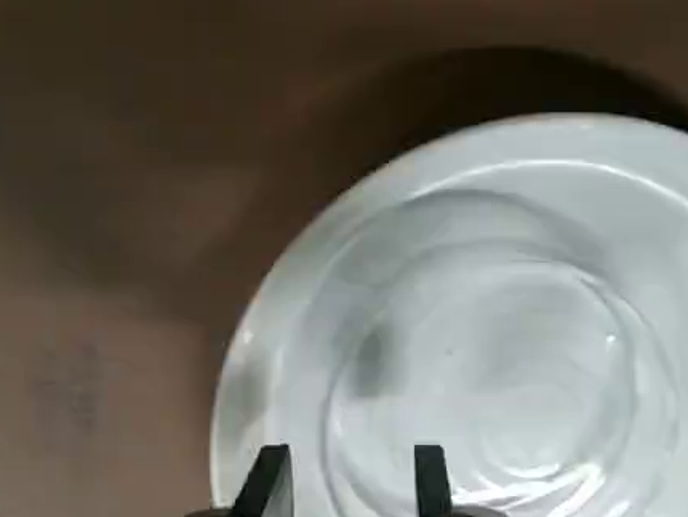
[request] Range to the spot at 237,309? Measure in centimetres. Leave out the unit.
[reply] 17.5
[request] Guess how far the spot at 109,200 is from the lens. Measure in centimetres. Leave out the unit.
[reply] 16.8
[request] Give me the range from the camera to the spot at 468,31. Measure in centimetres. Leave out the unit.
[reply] 16.2
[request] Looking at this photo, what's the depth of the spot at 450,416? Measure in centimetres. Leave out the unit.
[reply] 18.0
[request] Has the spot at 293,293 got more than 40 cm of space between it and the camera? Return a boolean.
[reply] False
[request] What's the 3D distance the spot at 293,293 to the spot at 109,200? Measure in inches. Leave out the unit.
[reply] 2.2
